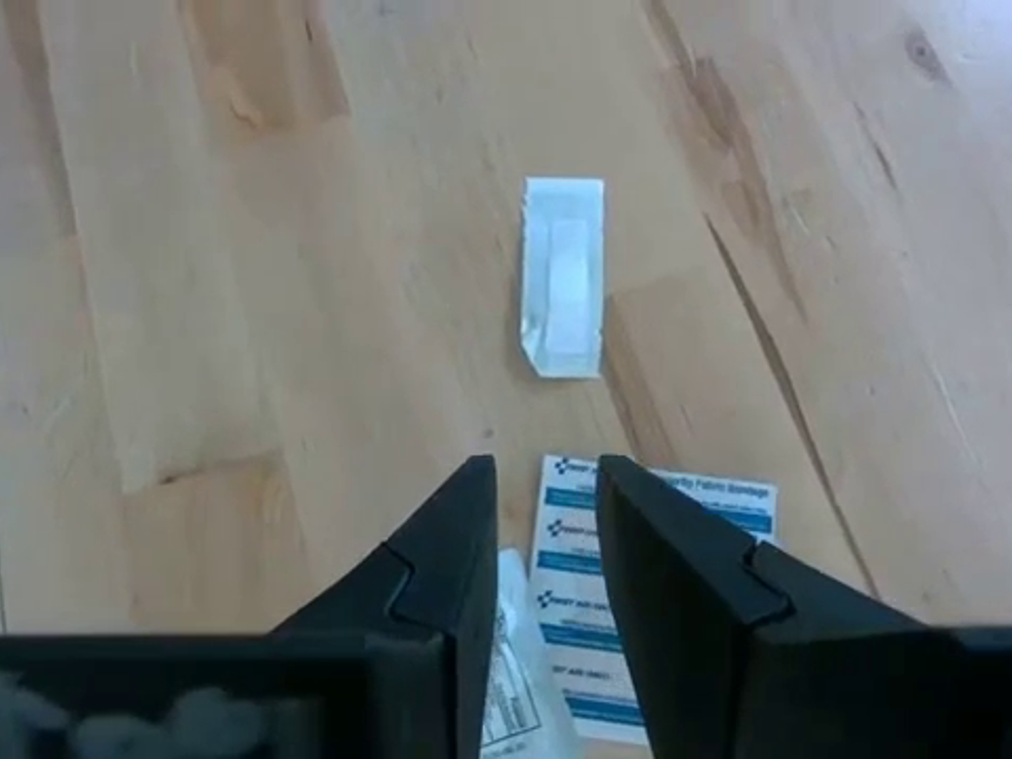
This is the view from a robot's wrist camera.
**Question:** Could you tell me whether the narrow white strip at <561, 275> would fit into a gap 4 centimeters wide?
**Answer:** yes

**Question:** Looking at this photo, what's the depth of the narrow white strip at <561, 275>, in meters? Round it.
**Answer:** about 0.19 meters

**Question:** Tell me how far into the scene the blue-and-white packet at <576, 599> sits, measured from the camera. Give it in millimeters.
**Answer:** about 169 millimeters

